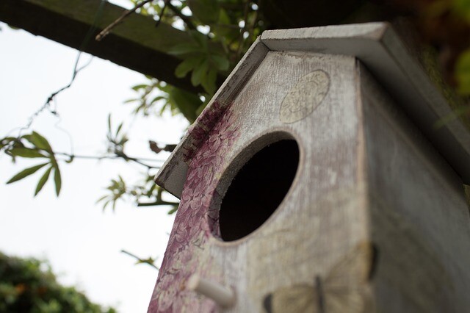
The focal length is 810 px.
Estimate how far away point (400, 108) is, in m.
0.249
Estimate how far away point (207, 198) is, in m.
0.263
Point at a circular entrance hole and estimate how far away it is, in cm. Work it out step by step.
Position in the image: (258, 189)
Opposite edges: (222, 239), (294, 139)
Size in the image = √((294 − 222)² + (239 − 139)²) = 123 px
Real size ≈ 4.6 cm
Depth = focal length × real size / size in the image = 810 × 4.6 / 123 = 30.3 cm
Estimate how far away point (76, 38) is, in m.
0.347
